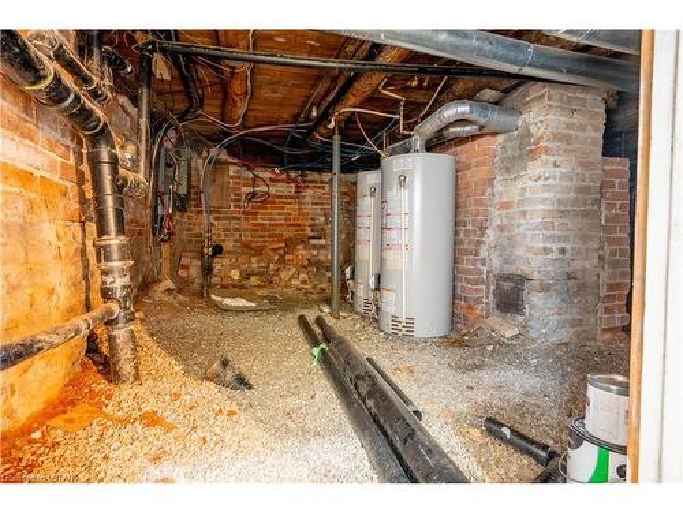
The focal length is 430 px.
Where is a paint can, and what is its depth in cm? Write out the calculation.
Position in the image: (608, 407)
Opposite edges: (604, 374), (611, 443)
Apparent size = √((611 − 604)² + (443 − 374)²) = 69 px
True size ≈ 19.7 cm
Depth = focal length × true size / apparent size = 430 × 19.7 / 69 = 122.8 cm
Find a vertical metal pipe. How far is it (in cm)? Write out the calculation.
Position in the image: (336, 221)
Opposite edges: (335, 317), (336, 133)
Apparent size = √((336 − 335)² + (317 − 133)²) = 184 px
True size ≈ 156.4 cm
Depth = focal length × true size / apparent size = 430 × 156.4 / 184 = 365.5 cm
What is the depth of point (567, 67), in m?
2.144
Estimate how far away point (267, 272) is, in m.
5.322
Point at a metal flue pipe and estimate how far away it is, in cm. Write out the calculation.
Position in the image: (510, 55)
Opposite edges: (338, 30), (635, 77)
Apparent size = √((635 − 338)² + (77 − 30)²) = 301 px
True size ≈ 143.0 cm
Depth = focal length × true size / apparent size = 430 × 143.0 / 301 = 204.3 cm
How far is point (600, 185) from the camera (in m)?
2.688
